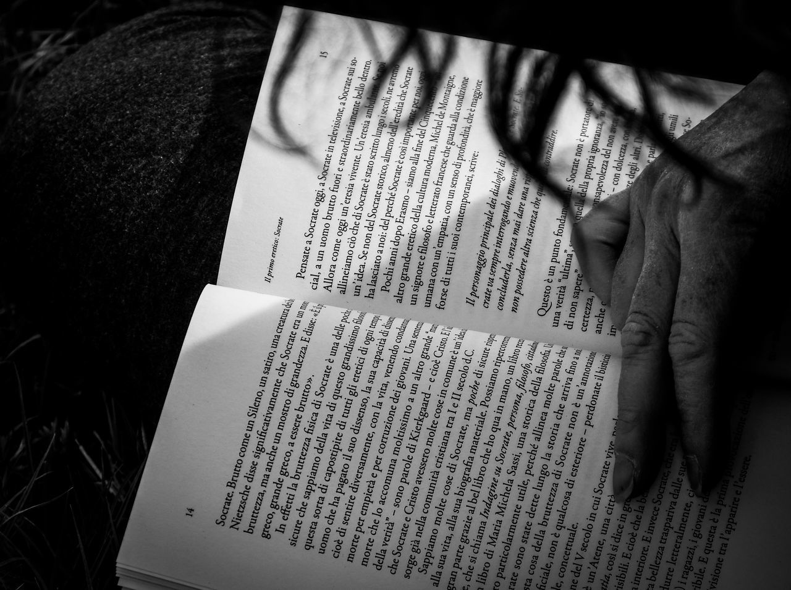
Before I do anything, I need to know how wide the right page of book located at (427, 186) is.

13.0 centimeters

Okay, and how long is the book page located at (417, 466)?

20.4 centimeters

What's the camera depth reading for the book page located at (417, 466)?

34.8 centimeters

